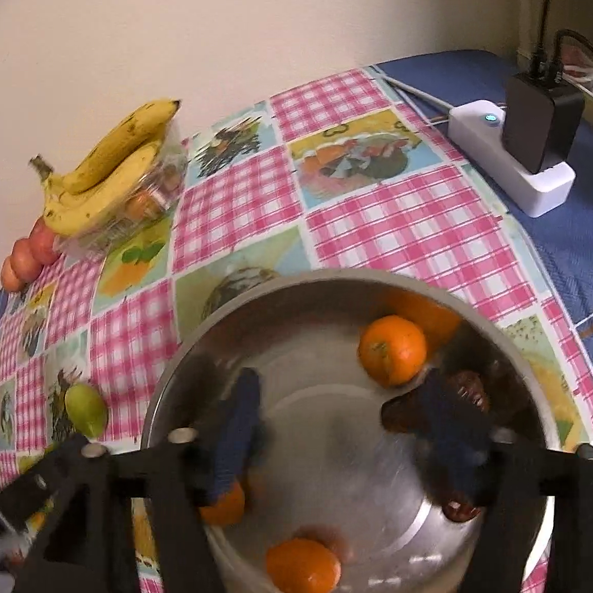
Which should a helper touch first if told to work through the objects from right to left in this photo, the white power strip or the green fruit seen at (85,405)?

The white power strip.

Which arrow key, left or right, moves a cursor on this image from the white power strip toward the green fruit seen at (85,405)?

Left.

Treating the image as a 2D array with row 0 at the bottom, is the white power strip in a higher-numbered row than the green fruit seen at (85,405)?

Yes.

